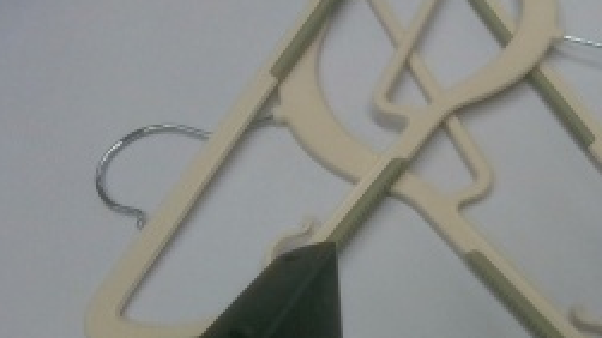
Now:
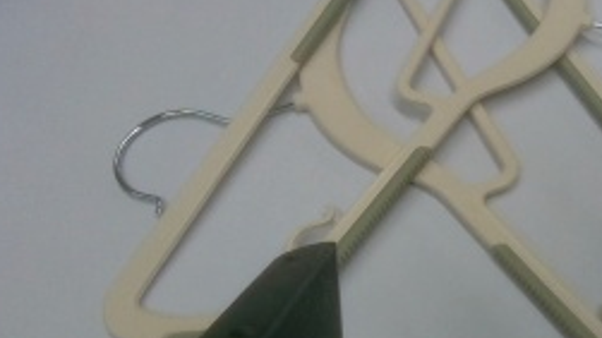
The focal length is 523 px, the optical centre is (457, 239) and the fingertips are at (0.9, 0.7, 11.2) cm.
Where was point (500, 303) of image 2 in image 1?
[474, 308]
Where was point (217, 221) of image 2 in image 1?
[197, 233]
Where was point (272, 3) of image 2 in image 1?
[252, 19]
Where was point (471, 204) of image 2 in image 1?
[445, 213]
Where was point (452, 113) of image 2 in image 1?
[427, 125]
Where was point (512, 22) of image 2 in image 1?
[486, 36]
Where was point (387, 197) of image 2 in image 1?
[364, 207]
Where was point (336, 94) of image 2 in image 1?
[315, 107]
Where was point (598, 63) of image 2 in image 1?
[569, 74]
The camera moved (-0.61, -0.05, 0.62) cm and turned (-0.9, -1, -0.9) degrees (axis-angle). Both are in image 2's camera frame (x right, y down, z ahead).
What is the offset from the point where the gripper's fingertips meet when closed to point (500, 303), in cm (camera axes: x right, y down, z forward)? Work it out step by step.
Same point in image 1: (474, 308)
Lens distortion: small
Corrected for the turn = (474, 308) rotated by (0.9, 1, 0.9) degrees = (482, 300)
Disparity in x = 482 − 500 = -18 px
Pixels from centre = 482 − 457 = 25 px
Depth = (focal length × move right − pixels from centre × move ahead) ÷ disparity = (523 × (-0.61) − 25 × 0.62) ÷ (-18) = (-319.03 − 15.5) ÷ (-18) = -334.53 ÷ (-18) = 18.6 cm
Right of the camera = (x − centre x) × depth ÷ focal length = (500 − 457) × 18.6 ÷ 523 = 1.5 cm
Down from the camera = (y − centre y) × depth ÷ focal length = (303 − 239) × 18.6 ÷ 523 = 2.3 cm
Offset = (right, down, depth) − fingertips = (1.5, 2.3, 18.6) − (0.9, 0.7, 11.2) = (0.6, 1.6, 7.4) cm
Between the fingers? no
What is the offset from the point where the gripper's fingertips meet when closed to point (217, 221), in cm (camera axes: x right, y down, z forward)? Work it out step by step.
Same point in image 1: (197, 233)
Lens distortion: small
Corrected for the turn = (197, 233) rotated by (0.9, 1, 0.9) degrees = (208, 221)
Disparity in x = 208 − 217 = -9 px, too small to triangulate
Depth by eye ≈ 20.4 cm
Right of the camera = (x − centre x) × depth ÷ focal length = (217 − 457) × 20.4 ÷ 523 = -9.4 cm
Down from the camera = (y − centre y) × depth ÷ focal length = (221 − 239) × 20.4 ÷ 523 = -0.7 cm
Offset = (right, down, depth) − fingertips = (-9.4, -0.7, 20.4) − (0.9, 0.7, 11.2) = (-10.3, -1.4, 9.2) cm
Between the fingers? no
